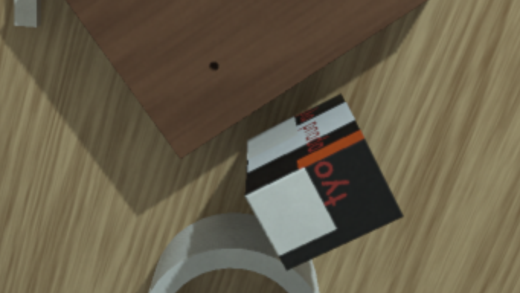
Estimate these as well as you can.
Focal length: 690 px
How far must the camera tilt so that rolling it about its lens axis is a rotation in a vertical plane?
73 deg

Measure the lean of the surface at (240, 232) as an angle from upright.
0 deg

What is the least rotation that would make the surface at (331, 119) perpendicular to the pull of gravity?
90 deg

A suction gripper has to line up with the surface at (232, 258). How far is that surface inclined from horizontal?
0 deg

